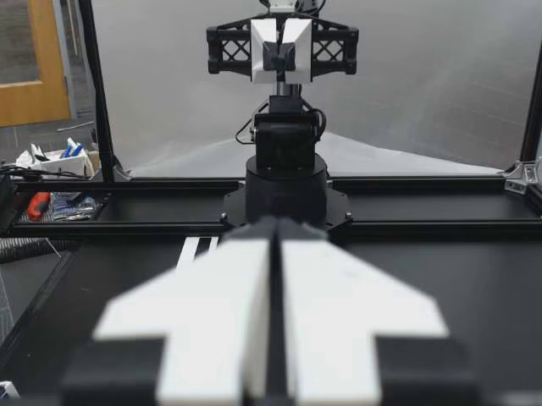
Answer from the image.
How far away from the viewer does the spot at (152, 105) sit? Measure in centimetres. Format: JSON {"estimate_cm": 97}
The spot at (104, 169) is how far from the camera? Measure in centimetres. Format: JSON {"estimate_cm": 96}
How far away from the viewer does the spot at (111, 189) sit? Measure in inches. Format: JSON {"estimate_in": 35}
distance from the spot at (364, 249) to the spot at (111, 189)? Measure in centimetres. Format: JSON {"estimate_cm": 43}
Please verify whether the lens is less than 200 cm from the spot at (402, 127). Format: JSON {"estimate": true}
